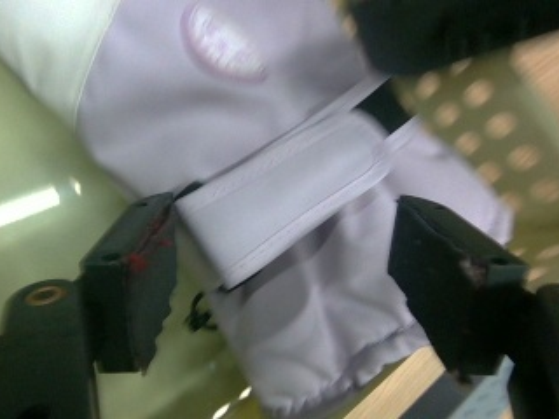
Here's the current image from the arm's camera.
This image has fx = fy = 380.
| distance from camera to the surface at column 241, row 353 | 4.6 in |
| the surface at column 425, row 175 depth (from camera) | 5.4 in |
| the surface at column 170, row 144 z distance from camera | 4.3 in |
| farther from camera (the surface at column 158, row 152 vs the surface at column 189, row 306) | The surface at column 189, row 306 |
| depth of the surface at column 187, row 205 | 3.9 in |
